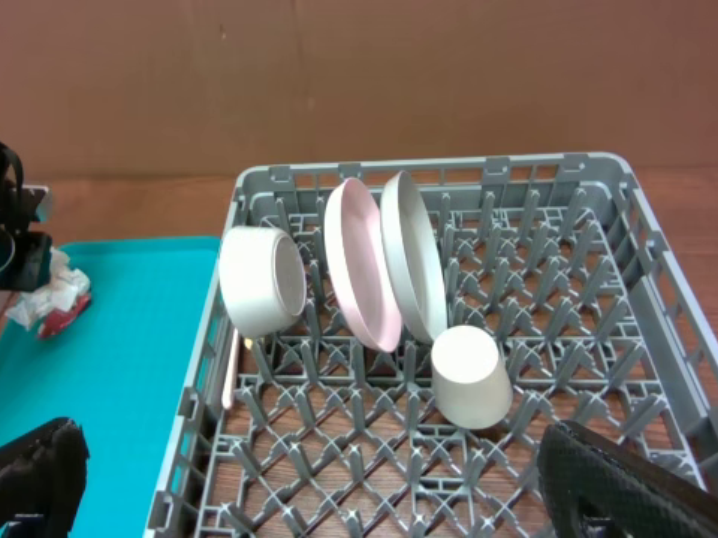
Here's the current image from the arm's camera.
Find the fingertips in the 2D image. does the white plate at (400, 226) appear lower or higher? higher
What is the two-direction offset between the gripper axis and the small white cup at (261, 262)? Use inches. left by 1.9 in; down by 4.4 in
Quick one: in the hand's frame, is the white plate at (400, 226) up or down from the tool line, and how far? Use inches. down by 3.0 in
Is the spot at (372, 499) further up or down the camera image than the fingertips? down
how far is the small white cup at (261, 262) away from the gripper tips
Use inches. approx. 14.2 in
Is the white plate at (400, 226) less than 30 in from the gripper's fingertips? yes
